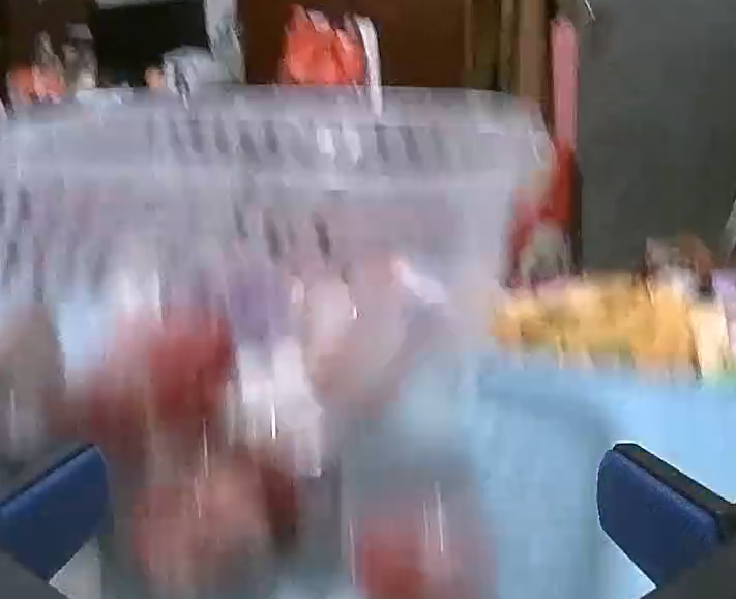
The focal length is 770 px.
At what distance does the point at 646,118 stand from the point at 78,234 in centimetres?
250.3

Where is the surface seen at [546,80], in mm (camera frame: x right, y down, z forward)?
(628, -764, 2589)

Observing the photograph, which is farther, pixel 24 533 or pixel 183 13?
pixel 183 13

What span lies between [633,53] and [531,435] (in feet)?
7.945

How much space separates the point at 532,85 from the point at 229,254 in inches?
99.02

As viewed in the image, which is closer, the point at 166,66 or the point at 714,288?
the point at 714,288

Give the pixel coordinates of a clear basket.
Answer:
(221, 196)

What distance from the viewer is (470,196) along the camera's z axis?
25.6 cm

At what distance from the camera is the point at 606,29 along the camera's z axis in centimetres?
242.4

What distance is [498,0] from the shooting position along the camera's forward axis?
8.201ft

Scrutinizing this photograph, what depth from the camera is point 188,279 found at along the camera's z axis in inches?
10.77

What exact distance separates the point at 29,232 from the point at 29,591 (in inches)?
9.97

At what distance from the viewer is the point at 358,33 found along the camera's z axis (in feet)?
7.749

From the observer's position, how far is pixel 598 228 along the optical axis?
2622 millimetres

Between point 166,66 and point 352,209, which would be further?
point 166,66

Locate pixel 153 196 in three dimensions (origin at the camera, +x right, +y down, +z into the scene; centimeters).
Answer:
(-7.7, -3.6, 26.7)

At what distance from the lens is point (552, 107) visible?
8.580ft

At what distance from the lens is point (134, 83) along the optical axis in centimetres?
298.4
